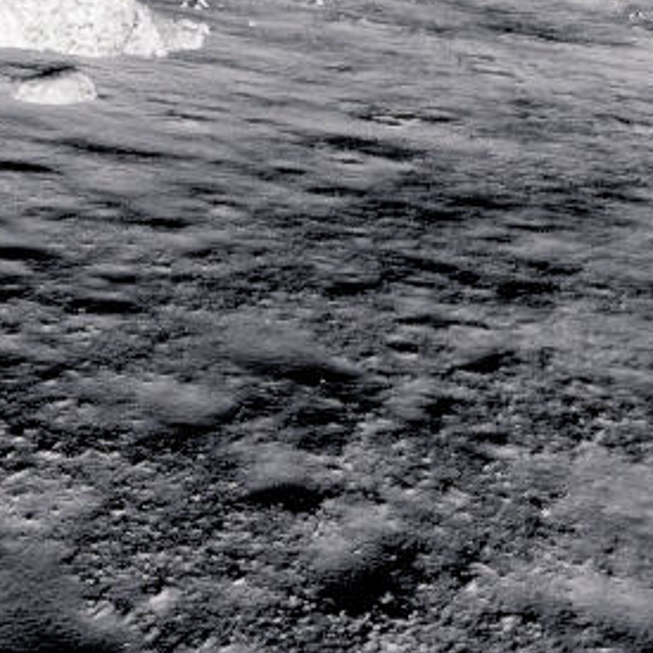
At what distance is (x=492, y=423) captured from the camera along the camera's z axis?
8.16 metres

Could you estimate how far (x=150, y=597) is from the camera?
5.37m

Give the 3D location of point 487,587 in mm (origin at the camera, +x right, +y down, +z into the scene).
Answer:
(1219, 1938, 6100)

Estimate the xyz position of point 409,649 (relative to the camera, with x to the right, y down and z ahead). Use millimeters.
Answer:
(553, 2132, 5449)

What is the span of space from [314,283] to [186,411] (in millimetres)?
3554

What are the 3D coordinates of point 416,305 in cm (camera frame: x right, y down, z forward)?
(122, -34, 1036)

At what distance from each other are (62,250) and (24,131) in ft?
16.4

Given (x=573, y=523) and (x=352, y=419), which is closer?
(x=573, y=523)

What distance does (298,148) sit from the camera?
52.6 feet

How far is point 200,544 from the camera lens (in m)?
5.86

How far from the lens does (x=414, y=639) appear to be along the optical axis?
553cm

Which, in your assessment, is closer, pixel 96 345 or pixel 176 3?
pixel 96 345

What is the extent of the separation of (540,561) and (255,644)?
253cm

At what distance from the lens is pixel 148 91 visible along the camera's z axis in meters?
17.7

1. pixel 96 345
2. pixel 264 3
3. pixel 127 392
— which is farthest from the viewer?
pixel 264 3

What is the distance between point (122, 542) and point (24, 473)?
1053 mm

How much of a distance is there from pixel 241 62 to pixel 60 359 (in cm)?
1785

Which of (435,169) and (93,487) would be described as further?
(435,169)

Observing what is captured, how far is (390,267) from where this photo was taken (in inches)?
447

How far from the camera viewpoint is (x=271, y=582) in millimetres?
5695

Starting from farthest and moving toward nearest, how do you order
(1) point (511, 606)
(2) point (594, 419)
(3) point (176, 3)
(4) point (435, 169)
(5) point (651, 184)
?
(3) point (176, 3) > (5) point (651, 184) > (4) point (435, 169) > (2) point (594, 419) > (1) point (511, 606)

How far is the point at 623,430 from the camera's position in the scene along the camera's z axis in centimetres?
859

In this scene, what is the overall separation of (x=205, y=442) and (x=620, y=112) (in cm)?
2377
